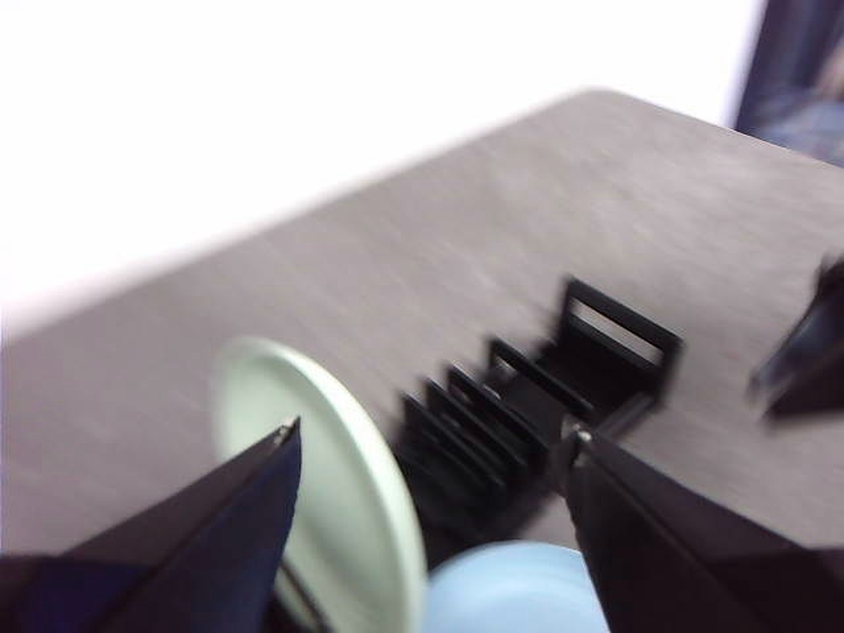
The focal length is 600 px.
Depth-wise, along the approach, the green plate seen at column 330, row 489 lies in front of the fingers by 21 cm.
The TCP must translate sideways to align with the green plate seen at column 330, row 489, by 7 cm to the left.
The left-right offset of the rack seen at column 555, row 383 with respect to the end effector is 10 cm to the right.
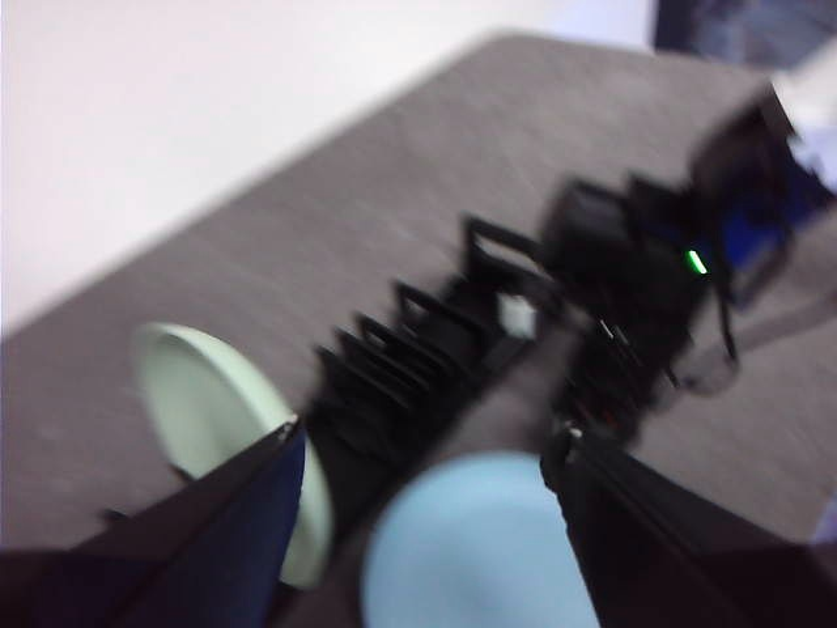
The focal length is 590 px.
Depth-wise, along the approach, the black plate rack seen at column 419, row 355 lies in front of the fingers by 33 cm.
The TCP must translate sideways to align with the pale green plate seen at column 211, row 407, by 16 cm to the left.
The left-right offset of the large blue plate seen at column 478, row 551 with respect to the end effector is 4 cm to the right.
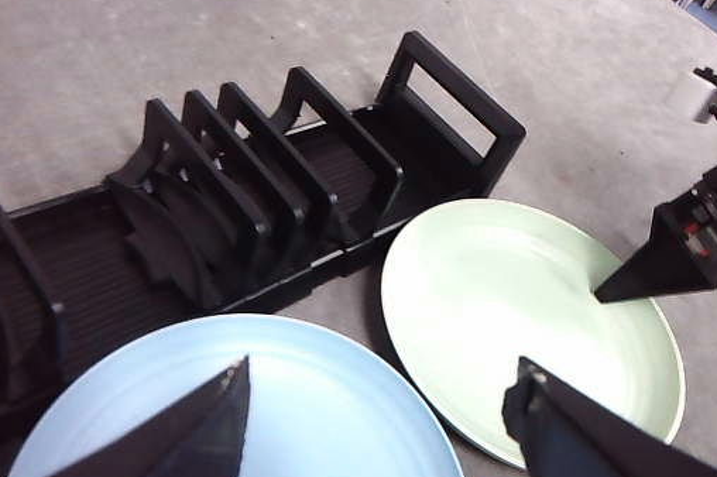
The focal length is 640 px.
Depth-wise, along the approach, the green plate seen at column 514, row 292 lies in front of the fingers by 29 cm.
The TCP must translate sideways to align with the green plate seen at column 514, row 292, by 9 cm to the right.
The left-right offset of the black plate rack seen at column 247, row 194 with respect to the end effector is 7 cm to the left.
